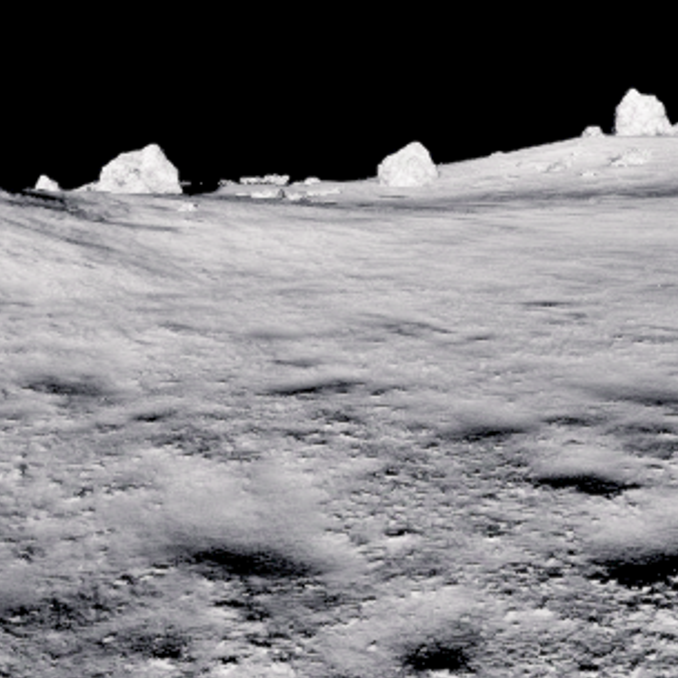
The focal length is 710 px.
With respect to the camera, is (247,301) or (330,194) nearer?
(247,301)

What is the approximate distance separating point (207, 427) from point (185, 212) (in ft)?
44.3

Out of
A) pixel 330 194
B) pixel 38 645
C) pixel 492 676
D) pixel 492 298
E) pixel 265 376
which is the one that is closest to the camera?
pixel 492 676

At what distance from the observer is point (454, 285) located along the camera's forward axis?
11983mm

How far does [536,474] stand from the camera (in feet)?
17.3

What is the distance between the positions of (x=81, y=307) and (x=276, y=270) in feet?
12.8

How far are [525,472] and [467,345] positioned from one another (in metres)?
3.57

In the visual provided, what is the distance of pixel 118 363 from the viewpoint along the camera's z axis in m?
8.66

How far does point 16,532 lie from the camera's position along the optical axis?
511cm

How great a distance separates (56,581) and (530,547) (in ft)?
9.03

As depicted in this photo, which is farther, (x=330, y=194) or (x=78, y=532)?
(x=330, y=194)

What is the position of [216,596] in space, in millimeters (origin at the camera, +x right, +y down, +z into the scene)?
(-636, 1370, 4215)

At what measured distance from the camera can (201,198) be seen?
21.5 meters

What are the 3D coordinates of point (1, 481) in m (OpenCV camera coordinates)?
(-2.51, 1.02, 5.90)

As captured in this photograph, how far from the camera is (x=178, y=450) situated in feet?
20.4

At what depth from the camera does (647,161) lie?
3408 centimetres

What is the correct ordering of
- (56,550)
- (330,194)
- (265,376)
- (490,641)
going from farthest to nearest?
1. (330,194)
2. (265,376)
3. (56,550)
4. (490,641)

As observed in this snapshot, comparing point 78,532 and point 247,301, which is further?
point 247,301

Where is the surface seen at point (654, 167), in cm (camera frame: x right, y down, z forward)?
(1538, -832, 3231)

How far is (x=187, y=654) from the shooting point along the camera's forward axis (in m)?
3.79

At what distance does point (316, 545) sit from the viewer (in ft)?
15.2

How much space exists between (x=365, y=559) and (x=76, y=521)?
204cm

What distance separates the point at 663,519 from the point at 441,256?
34.4 ft
